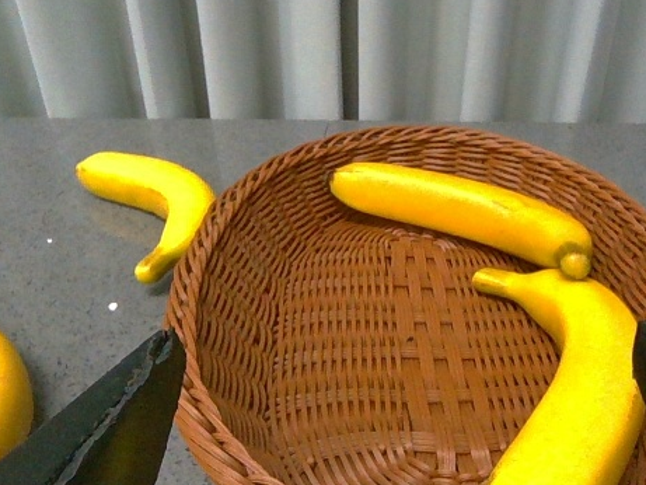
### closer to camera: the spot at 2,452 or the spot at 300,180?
spot at 2,452

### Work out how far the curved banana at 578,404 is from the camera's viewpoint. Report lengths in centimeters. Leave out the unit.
23

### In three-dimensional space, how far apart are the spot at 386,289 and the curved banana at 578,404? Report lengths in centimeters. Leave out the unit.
15

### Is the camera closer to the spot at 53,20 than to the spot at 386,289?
No

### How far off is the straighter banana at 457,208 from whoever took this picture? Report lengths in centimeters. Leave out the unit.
37

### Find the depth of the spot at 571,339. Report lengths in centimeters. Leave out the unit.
27

